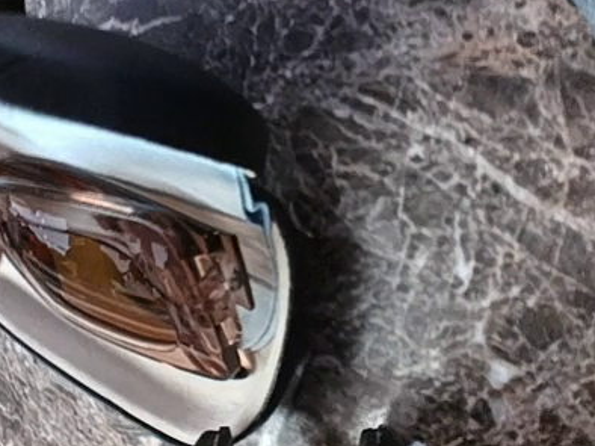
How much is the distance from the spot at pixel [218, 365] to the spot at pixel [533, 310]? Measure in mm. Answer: About 65 mm
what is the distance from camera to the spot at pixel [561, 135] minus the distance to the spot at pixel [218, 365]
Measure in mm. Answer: About -23 mm
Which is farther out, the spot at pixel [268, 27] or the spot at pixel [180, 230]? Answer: The spot at pixel [268, 27]
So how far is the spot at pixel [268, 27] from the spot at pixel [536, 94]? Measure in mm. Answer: About 65 mm
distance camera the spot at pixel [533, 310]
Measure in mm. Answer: About 87 mm
